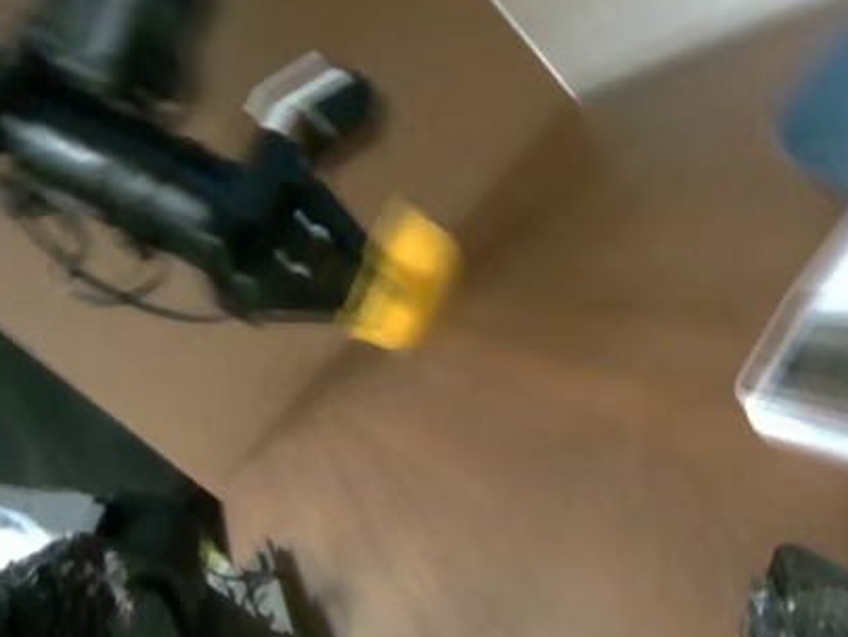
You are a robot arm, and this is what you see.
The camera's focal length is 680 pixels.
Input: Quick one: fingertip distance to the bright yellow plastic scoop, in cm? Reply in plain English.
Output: The gap from the gripper tips to the bright yellow plastic scoop is around 21.9 cm.
